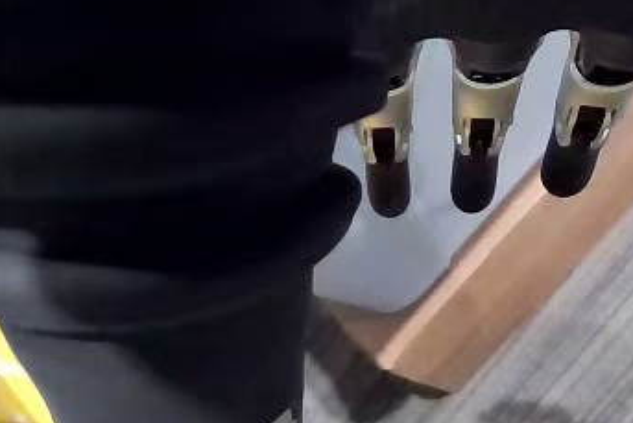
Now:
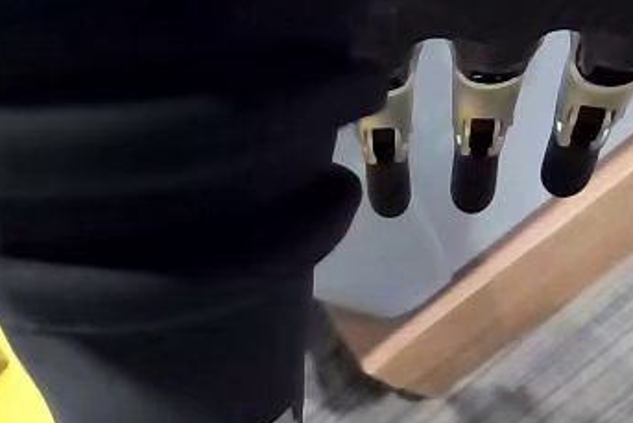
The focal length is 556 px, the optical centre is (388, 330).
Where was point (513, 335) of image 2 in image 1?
[522, 315]
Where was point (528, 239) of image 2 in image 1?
[517, 211]
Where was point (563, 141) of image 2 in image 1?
on the gripper
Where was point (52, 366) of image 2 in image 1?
on the gripper
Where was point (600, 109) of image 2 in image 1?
on the gripper
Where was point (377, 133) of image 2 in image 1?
on the gripper
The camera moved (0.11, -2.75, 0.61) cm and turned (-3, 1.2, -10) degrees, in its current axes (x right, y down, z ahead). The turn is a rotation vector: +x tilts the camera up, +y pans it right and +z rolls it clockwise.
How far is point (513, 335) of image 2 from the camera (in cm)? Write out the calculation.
Same point in image 1: (522, 315)
Lens distortion: small
Corrected for the turn = (522, 315) rotated by (3, -1.2, 10) degrees = (513, 309)
Disparity in y = 309 - 335 = -26 px
Pixels from centre = 309 - 330 = -21 px
Depth = (focal length * move down - pixels from centre * move ahead) / disparity = (556 * (-2.75) - (-21) * 0.61) / (-26) = (-1529 - (-12.81)) / (-26) = -1516.19 / (-26) = 58.3 cm
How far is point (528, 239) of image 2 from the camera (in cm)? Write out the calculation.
Same point in image 1: (517, 211)
Lens distortion: small
Corrected for the turn = (517, 211) rotated by (3, -1.2, 10) degrees = (528, 205)
Disparity in y = 205 - 239 = -34 px
Pixels from centre = 205 - 330 = -125 px
Depth = (focal length * move down - pixels from centre * move ahead) / disparity = (556 * (-2.75) - (-125) * 0.61) / (-34) = (-1529 - (-76.25)) / (-34) = -1452.75 / (-34) = 42.7 cm
